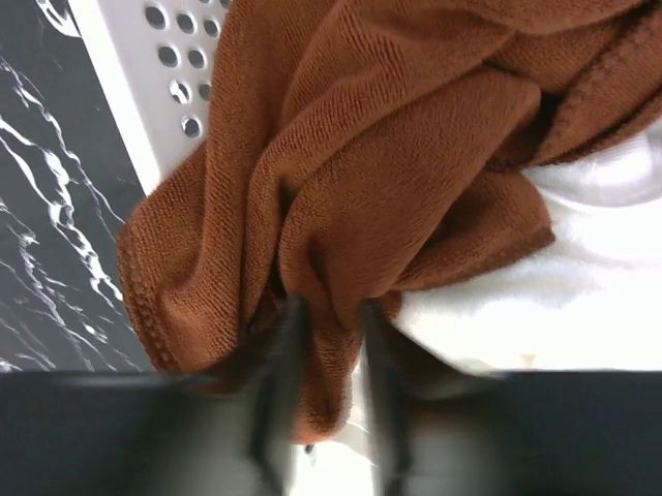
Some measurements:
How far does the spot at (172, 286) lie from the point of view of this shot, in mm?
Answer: 128 mm
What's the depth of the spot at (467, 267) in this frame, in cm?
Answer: 13.4 cm
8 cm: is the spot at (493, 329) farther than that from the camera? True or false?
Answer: true
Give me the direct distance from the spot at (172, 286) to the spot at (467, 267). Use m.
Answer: 0.096 m
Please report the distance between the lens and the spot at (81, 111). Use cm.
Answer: 23.4 cm
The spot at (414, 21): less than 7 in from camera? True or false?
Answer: true
